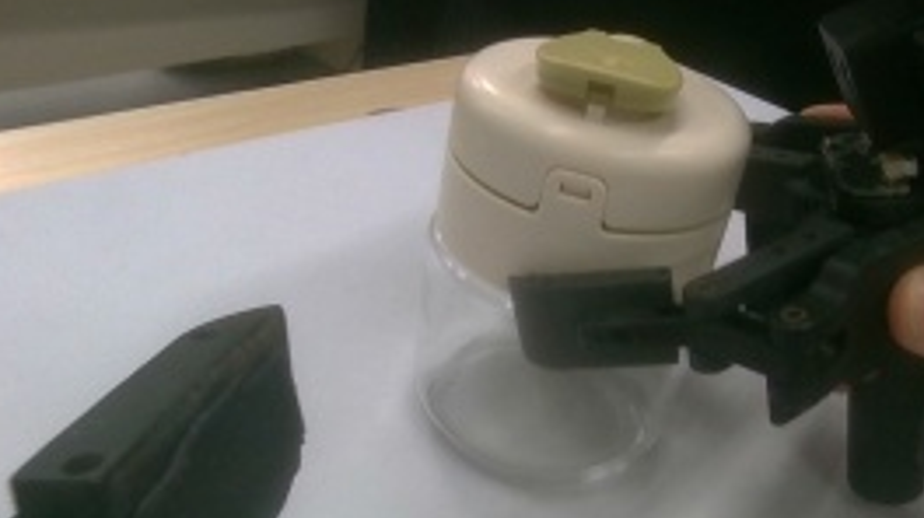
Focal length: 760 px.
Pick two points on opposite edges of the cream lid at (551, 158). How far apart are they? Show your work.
Real span: about 7.5 cm
Edges: (446, 164), (746, 147)
Span in pixels = sqrt((746 - 446)^2 + (164 - 147)^2) = 300 px
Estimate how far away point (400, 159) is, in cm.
39.6
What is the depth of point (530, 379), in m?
0.21
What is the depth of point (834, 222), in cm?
18.3
